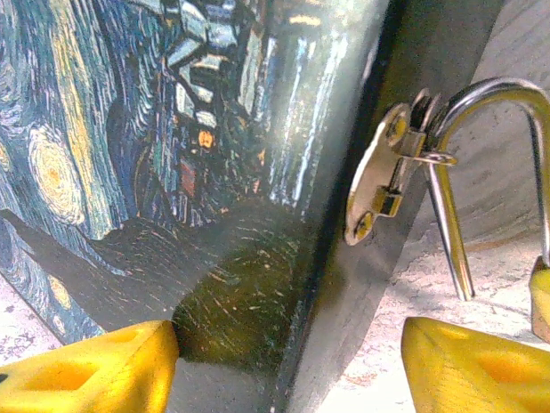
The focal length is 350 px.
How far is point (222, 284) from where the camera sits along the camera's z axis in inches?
2.95

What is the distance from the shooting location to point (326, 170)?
5.2cm

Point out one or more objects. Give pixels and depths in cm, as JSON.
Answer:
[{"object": "painted box", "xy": [128, 135], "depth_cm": 7.6}]

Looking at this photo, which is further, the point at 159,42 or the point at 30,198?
the point at 30,198

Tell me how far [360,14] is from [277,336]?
5.8cm

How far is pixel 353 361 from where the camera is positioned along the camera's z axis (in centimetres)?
16.5

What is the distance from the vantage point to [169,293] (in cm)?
8.8

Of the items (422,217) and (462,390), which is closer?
(462,390)

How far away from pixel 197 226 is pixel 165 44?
0.115 ft

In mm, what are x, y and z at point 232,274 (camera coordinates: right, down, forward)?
(-9, 14, 72)

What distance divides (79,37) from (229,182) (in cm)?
4.6

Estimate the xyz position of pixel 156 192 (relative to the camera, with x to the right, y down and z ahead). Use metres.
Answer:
(-0.026, -0.003, 0.077)

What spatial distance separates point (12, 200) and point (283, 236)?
118 mm

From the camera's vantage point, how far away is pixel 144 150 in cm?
7.5

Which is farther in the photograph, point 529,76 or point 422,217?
point 422,217

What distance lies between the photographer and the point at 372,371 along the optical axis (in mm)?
160

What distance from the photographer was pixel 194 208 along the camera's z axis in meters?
0.07

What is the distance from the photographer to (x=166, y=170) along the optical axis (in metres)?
0.07
